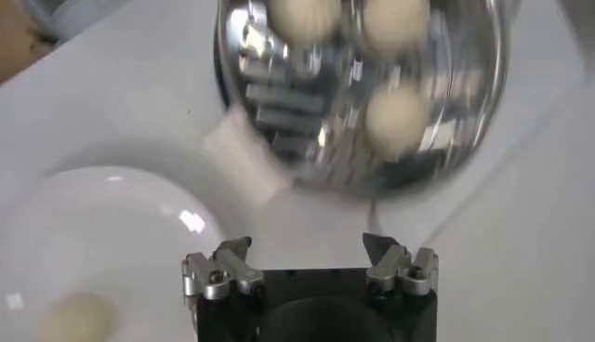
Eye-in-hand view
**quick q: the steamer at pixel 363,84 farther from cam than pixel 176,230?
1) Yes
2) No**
2

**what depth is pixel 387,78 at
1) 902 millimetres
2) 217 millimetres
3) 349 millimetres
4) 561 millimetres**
3

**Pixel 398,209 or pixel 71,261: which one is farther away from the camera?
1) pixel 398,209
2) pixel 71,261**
1

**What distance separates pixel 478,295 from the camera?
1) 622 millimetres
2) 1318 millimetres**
1

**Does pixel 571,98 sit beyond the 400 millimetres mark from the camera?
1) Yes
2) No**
1

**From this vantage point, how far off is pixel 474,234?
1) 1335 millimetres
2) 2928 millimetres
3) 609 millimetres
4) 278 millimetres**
3

